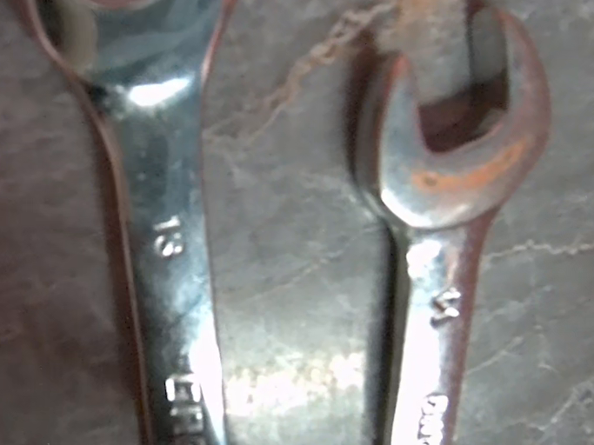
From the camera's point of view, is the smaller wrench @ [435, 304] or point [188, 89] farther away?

the smaller wrench @ [435, 304]

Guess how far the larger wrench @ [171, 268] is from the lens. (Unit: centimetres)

8.1 cm

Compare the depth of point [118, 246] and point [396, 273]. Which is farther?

point [396, 273]

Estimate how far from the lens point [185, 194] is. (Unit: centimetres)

7.9 cm

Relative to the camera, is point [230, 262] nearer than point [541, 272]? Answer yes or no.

yes

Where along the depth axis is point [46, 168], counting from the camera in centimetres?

7.1 cm

